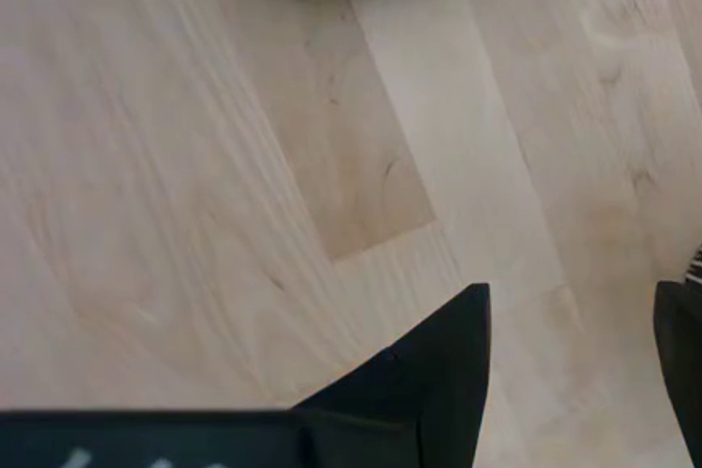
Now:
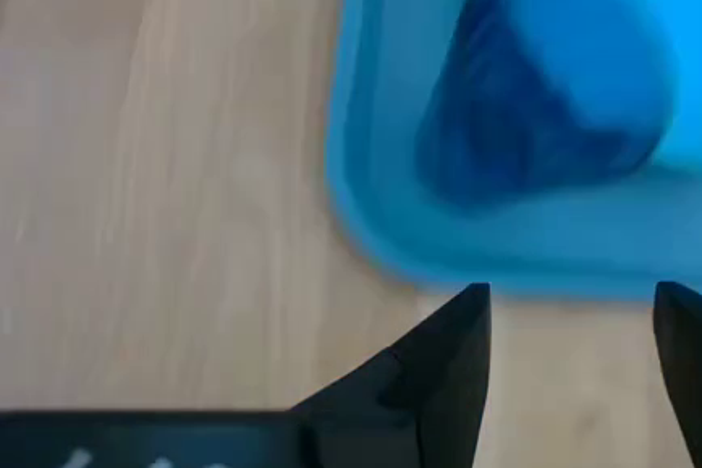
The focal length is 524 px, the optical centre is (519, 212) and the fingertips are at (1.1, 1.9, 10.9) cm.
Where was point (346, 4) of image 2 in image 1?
out of view
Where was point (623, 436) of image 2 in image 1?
[660, 80]
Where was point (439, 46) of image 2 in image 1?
out of view
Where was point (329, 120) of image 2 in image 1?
out of view
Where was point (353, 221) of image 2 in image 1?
out of view
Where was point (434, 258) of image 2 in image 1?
out of view
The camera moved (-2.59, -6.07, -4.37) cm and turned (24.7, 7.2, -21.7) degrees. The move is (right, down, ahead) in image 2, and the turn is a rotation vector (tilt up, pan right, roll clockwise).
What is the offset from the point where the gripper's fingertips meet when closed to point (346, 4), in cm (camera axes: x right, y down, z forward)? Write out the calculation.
Same point in image 1: out of view, so can't triangulate
Depth ≈ 26.6 cm
Right of the camera = (x − centre x) × depth / focal length = (346 − 519) × 26.6 / 524 = -8.8 cm
Down from the camera = (y − centre y) × depth / focal length = (4 − 212) × 26.6 / 524 = -10.6 cm
Offset = (right, down, depth) − fingertips = (-8.8, -10.6, 26.6) − (1.1, 1.9, 10.9) = (-9.9, -12.5, 15.7) cm
Between the fingers? no
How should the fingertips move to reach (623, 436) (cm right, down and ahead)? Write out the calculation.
Same point in image 1: (660, 80)
Lens distortion: small
Corrected for the turn = (660, 80) rotated by (-24.7, -7.2, 21.7) degrees = (588, 353)
Shift in y = 353 − 436 = -83 px
Pixels from centre = 353 − 212 = 141 px
Depth = (focal length × move down − pixels from centre × move ahead) / shift = (524 × (-6.07) − 141 × (-4.37)) / (-83) = (-3180.68 − (-616.17)) / (-83) = -2564.51 / (-83) = 30.9 cm
Right of the camera = (x − centre x) × depth / focal length = (623 − 519) × 30.9 / 524 = 6.1 cm
Down from the camera = (y − centre y) × depth / focal length = (436 − 212) × 30.9 / 524 = 13.2 cm
Offset = (right, down, depth) − fingertips = (6.1, 13.2, 30.9) − (1.1, 1.9, 10.9) = (5.0, 11.3, 20.0) cm
Between the fingers? no
